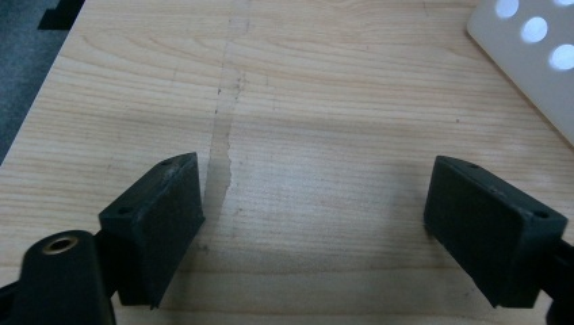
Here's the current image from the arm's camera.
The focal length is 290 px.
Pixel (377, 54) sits 13.3 centimeters from the camera.
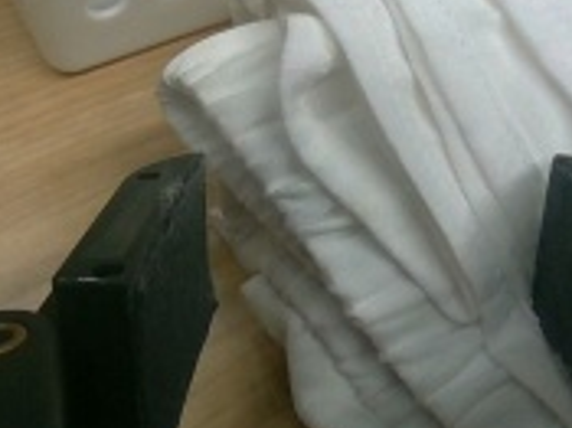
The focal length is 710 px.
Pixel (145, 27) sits 15.5 centimeters from the camera.
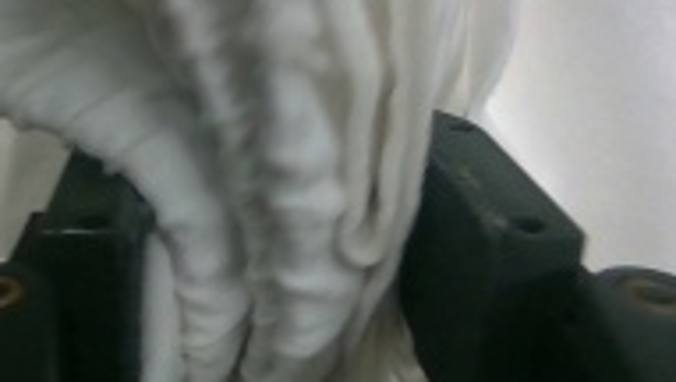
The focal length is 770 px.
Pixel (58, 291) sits 7.8 centimeters from the camera.
